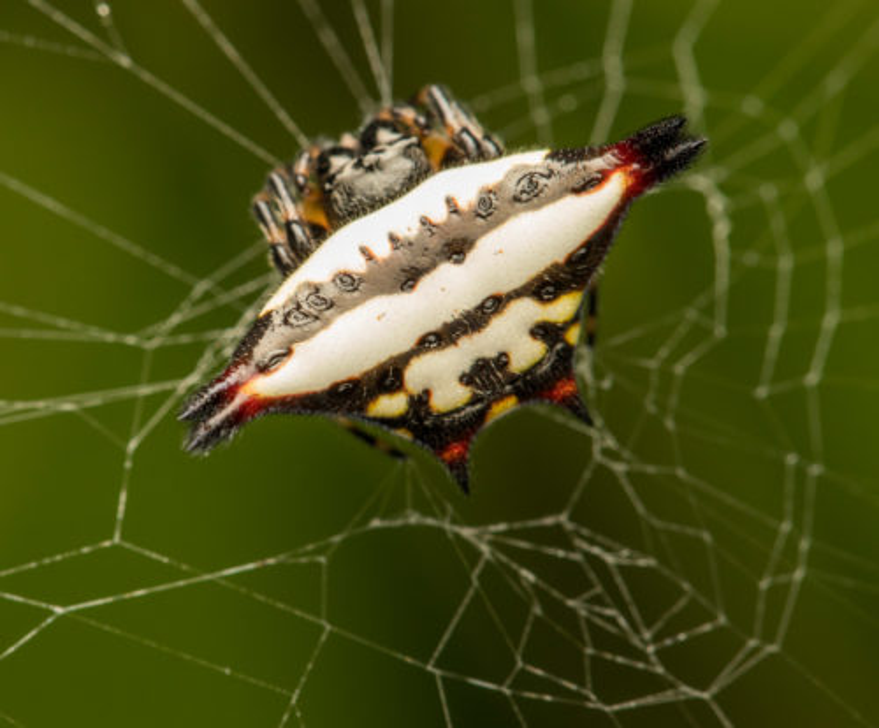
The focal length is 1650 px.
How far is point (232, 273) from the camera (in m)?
0.044
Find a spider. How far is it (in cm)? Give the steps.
Position in the image: (431, 275)
Endpoints: (185, 419), (684, 123)
Span in pixels = √((684 - 185)² + (419 - 123)²) = 580 px
Actual span ≈ 1.2 cm
Distance = focal length · actual span / span in pixels = 1650 · 1.2 / 580 = 3.4 cm
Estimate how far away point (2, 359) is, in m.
0.041
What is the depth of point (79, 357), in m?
0.042
